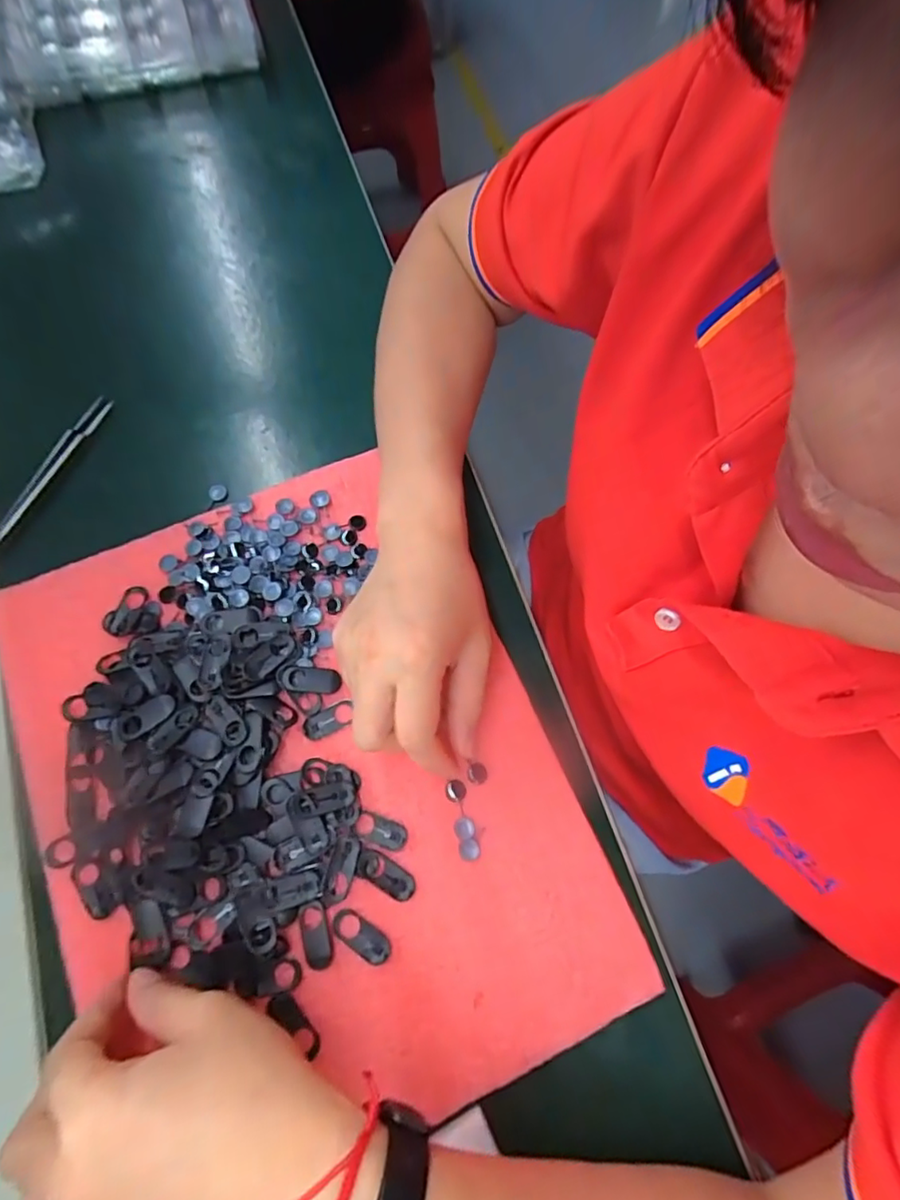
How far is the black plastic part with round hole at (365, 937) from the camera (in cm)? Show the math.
Endpoints: (334, 915), (388, 958)
Real size ≈ 3.4 cm
Size in the image = √((388 - 334)² + (958 - 915)²) = 69 px
Focal length ≈ 560 px
Depth = focal length · real size / size in the image = 560 · 3.4 / 69 = 27.6 cm
